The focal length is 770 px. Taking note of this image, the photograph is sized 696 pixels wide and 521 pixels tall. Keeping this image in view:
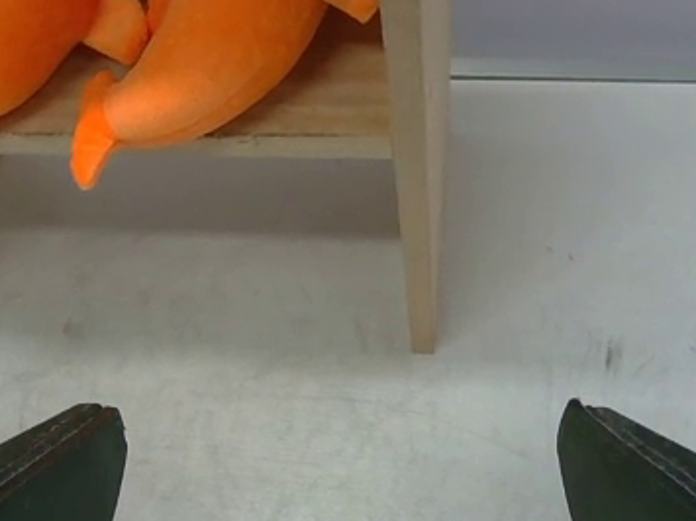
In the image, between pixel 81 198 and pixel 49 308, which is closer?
pixel 49 308

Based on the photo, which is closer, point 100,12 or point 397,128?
point 397,128

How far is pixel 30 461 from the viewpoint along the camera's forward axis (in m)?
0.106

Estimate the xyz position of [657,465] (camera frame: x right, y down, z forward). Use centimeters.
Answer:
(4.3, 2.8, 10.5)

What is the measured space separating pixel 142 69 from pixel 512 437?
313mm

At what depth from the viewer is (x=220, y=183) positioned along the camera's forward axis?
628mm

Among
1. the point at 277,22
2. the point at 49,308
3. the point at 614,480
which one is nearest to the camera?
the point at 614,480

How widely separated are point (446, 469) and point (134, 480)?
20.4 centimetres

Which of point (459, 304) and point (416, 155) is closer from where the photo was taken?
point (416, 155)

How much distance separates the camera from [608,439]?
12.4 cm

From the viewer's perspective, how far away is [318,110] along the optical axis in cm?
36.3

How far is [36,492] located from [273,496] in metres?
0.393

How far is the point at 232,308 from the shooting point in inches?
22.12

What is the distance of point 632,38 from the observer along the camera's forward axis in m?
0.640

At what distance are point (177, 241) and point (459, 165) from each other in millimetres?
228

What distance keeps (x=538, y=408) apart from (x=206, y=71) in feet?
0.991

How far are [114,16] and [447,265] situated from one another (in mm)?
287

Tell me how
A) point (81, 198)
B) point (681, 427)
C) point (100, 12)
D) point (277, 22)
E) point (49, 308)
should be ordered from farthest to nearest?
point (81, 198), point (49, 308), point (681, 427), point (100, 12), point (277, 22)

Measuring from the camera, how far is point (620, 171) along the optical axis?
59.1cm

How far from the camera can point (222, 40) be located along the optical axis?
0.326 metres

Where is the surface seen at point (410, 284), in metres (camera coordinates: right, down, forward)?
(0.037, 0.015, 0.454)

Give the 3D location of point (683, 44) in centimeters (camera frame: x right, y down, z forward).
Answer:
(27.2, -17.5, 63.8)

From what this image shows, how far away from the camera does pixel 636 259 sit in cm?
54.7
